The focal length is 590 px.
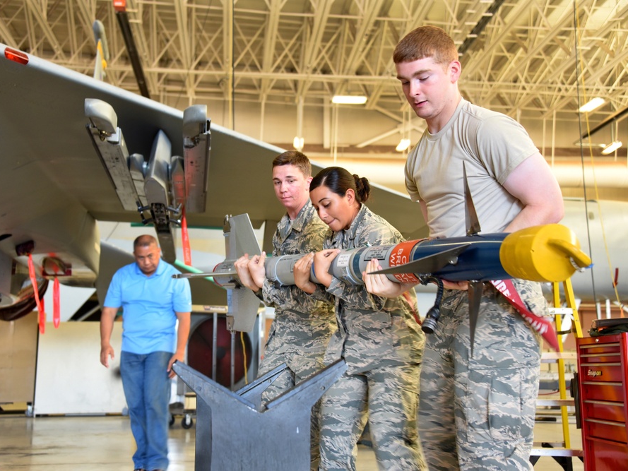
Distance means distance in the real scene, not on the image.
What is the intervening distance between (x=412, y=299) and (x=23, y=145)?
10.8 feet

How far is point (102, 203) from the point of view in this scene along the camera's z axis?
6.38 m

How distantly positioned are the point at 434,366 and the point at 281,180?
1.51m

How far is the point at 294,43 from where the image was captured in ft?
51.6

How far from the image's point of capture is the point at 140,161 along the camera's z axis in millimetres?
4320

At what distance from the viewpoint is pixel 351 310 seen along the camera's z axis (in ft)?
9.21

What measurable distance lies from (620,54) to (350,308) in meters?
11.2

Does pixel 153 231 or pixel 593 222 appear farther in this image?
pixel 153 231

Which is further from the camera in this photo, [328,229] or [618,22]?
[618,22]

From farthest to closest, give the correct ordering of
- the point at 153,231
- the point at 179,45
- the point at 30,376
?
the point at 179,45, the point at 153,231, the point at 30,376

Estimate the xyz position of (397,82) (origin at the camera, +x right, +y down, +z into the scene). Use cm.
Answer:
(214, -395, 1537)

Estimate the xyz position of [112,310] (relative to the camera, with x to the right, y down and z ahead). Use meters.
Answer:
(-1.64, 0.61, 4.79)

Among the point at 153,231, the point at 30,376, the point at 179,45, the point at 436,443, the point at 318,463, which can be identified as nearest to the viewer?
the point at 436,443

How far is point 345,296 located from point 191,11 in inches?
489

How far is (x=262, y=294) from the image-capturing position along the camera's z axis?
3.35m

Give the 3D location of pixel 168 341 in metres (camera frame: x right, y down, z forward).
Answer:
(-1.12, 0.82, 4.55)

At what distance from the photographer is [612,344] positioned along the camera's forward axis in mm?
3230

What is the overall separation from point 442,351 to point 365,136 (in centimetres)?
1609

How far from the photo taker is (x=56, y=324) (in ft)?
18.5

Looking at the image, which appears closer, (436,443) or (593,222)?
(436,443)

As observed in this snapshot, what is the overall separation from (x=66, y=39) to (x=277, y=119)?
6.02m

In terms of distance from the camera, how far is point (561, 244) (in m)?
1.53

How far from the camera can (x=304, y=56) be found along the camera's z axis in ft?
48.6
